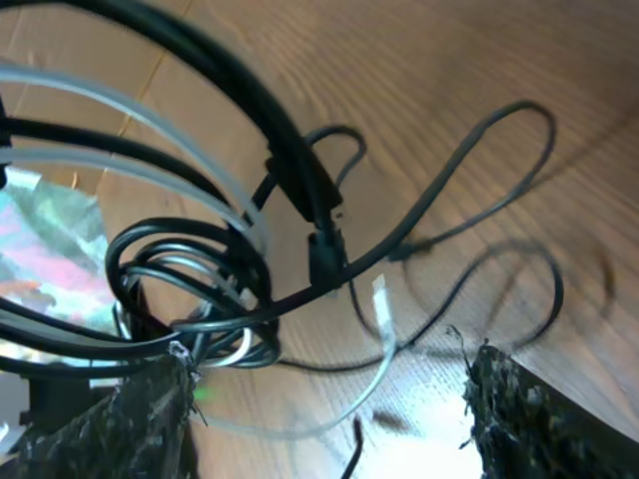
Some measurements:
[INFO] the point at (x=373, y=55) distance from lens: 0.43 m.
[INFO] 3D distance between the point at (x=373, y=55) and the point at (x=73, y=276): 0.96 m.
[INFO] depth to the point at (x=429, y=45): 0.38 m.
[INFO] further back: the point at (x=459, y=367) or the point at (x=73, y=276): The point at (x=73, y=276).
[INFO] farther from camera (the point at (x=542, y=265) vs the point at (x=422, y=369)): The point at (x=422, y=369).
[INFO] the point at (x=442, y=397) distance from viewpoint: 0.31 m.
